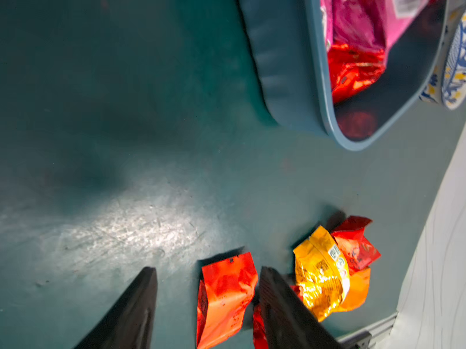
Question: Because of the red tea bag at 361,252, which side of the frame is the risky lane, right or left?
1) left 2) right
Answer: 2

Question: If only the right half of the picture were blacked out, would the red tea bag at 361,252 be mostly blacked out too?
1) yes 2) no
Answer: 1

